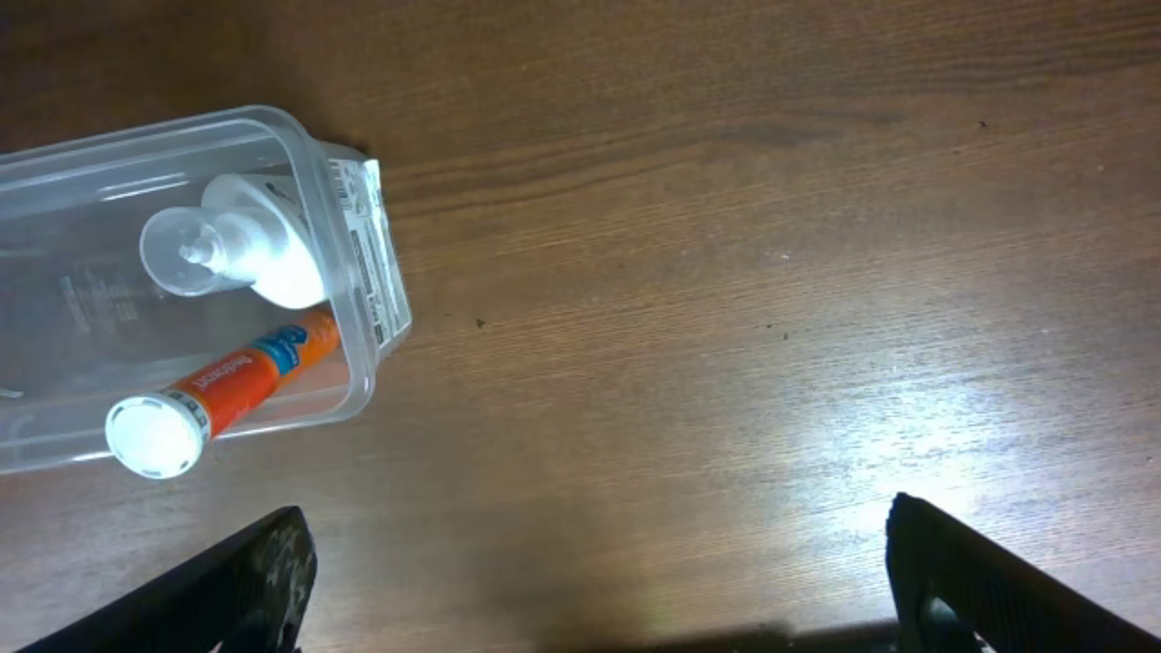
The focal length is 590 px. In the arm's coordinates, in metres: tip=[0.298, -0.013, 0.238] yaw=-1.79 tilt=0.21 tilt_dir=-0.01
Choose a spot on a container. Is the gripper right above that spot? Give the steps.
Container: pixel (102, 336)
Going straight down, the gripper lands at: (596, 290)
Gap right in the picture: about -0.304 m
Gap up in the picture: about -0.032 m
Picture right, in the arm's axes = (cos(yaw), sin(yaw)) = (cos(-1.79), sin(-1.79)) = (-0.217, -0.976)
Picture up, in the arm's axes = (-sin(yaw), cos(yaw)) = (0.976, -0.217)
Move = gap right * picture right + gap up * picture up = -0.304 * (-0.217, -0.976) + (-0.032) * (0.976, -0.217) = (0.035, 0.304) m
New position = tip + move = (0.298, -0.013) + (0.035, 0.304) = (0.333, 0.291) m
Length of the move = sqrt(0.035^2 + 0.304^2) = 0.306 m
Lined up (within 0.02 m)? 0.306 >= 0.02, so no
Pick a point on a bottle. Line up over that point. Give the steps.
Bottle: pixel (227, 243)
Going straight down, the gripper lands at: (596, 290)
Gap right in the picture: about -0.132 m
Gap up in the picture: about 0.036 m
Picture right, in the arm's axes = (cos(yaw), sin(yaw)) = (cos(-1.79), sin(-1.79)) = (-0.217, -0.976)
Picture up, in the arm's axes = (-sin(yaw), cos(yaw)) = (0.976, -0.217)
Move = gap right * picture right + gap up * picture up = -0.132 * (-0.217, -0.976) + 0.036 * (0.976, -0.217) = (0.064, 0.121) m
New position = tip + move = (0.298, -0.013) + (0.064, 0.121) = (0.362, 0.108) m
Length of the move = sqrt(0.064^2 + 0.121^2) = 0.137 m
Lined up before the move (within 0.02 m)? 0.137 >= 0.02, so no
